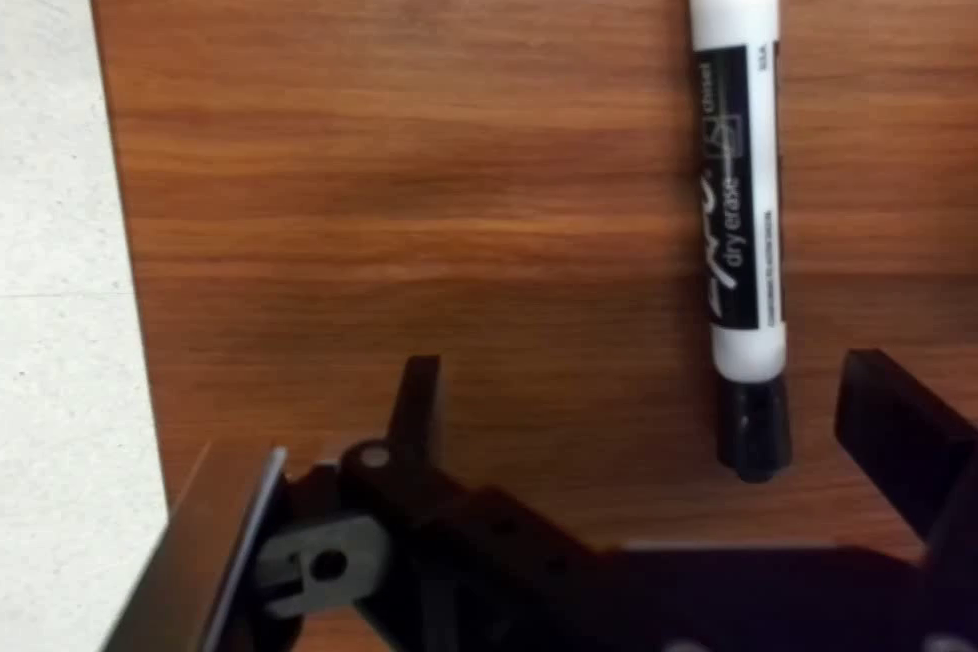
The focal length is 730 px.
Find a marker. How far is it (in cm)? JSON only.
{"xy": [743, 222], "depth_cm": 15.9}
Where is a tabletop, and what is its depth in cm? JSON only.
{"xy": [477, 181], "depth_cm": 17.5}
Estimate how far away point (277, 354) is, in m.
0.188
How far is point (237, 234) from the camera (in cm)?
18.0
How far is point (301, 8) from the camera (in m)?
0.166
